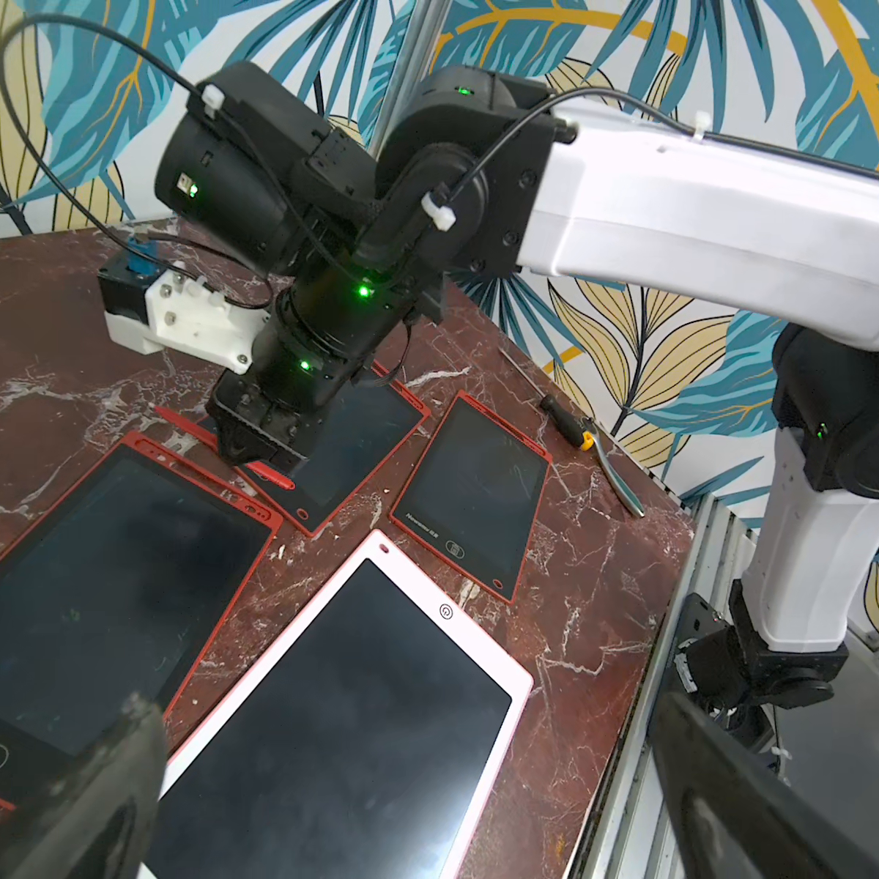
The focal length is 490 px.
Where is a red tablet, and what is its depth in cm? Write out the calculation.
Position in the image: (89, 617)
Opposite edges: (0, 557), (133, 692)
Apparent size = √((133 − 0)² + (692 − 557)²) = 190 px
Real size ≈ 12.2 cm
Depth = focal length × real size / apparent size = 490 × 12.2 / 190 = 31.5 cm
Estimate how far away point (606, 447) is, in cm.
69.9
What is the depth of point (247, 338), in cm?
29.5
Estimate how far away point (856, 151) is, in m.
0.512
